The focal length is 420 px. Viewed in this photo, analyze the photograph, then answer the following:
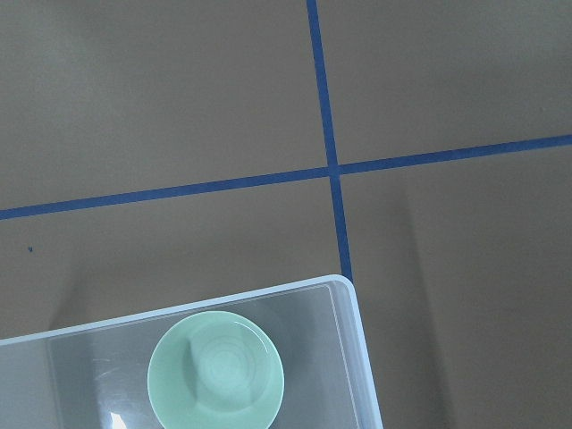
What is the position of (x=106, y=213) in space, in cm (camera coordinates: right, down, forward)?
(-18.1, -0.4, 41.8)

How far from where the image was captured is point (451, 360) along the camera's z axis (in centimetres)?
38.7

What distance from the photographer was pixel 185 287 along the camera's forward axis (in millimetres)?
408

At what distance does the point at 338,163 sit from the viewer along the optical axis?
40.6 cm

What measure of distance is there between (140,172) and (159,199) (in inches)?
1.36

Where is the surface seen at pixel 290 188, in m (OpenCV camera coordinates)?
(0.004, -0.028, 0.408)

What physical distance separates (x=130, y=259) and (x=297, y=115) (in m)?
0.218

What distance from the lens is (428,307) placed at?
39.1 cm

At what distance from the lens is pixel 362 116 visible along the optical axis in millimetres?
408

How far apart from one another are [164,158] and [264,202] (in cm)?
11.1

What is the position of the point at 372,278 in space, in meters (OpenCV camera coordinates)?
(0.082, 0.059, 0.397)

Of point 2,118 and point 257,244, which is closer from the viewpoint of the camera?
point 257,244

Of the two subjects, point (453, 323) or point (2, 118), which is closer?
point (453, 323)

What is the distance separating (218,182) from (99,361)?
8.28 inches

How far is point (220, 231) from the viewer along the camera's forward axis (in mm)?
409

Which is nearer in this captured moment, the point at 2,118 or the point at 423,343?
the point at 423,343

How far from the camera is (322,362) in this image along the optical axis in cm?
39.4

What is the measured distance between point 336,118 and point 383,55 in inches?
3.06

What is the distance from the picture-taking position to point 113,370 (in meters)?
0.406

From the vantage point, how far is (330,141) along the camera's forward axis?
40.8cm

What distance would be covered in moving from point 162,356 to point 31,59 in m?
0.336
